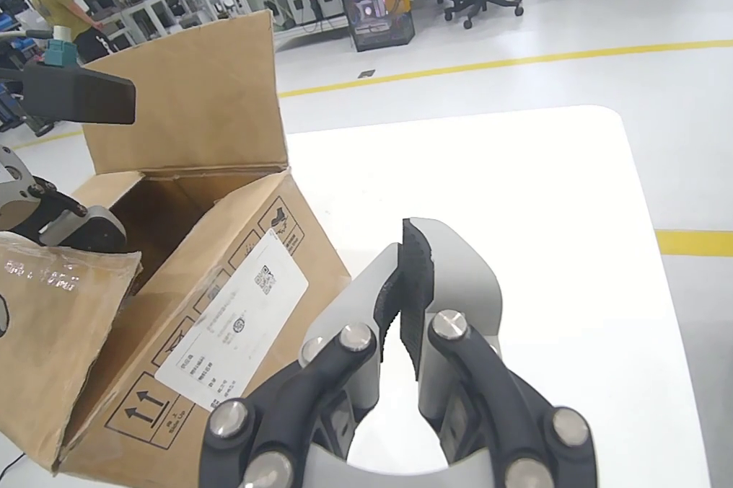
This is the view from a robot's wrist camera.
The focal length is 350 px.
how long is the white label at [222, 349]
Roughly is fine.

12 cm

